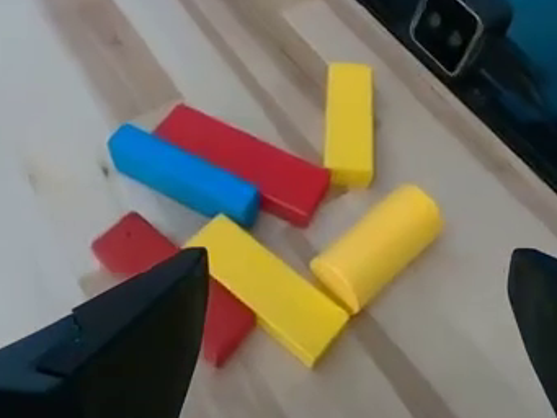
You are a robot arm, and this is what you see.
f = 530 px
- If paint floods the photo upward from the bottom, does the blue block at [204, 188] stay clear of it longer than the yellow cylinder at [368, 255]?
- yes
- If this image were projected onto a see-through screen, is the yellow cylinder at [368, 255] on the right or left for viewers behind the screen?
- left
- Suppose a hand presses on the camera-view left side of the blue block at [204, 188] and shoves it sideways; will the blue block at [204, 188] go toward the gripper or away from the gripper?
- toward the gripper
- If you stuck a marker halfway between the blue block at [204, 188] and the yellow cylinder at [368, 255], which side of the marker would the blue block at [204, 188] be on, left or right?
- left
